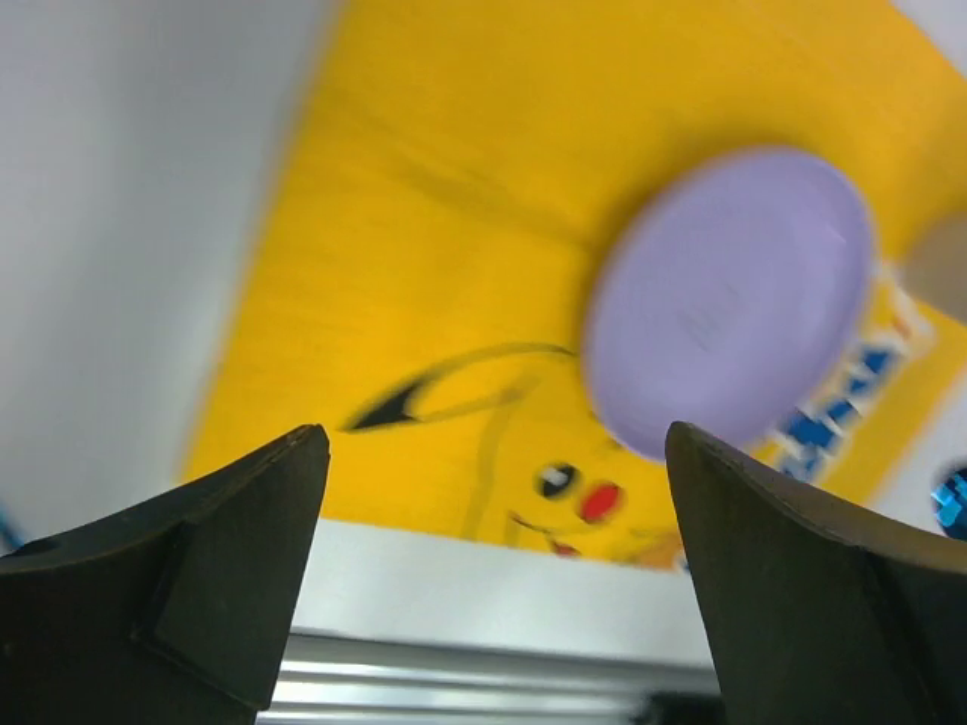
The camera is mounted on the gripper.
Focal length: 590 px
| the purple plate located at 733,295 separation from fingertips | 0.256 m |
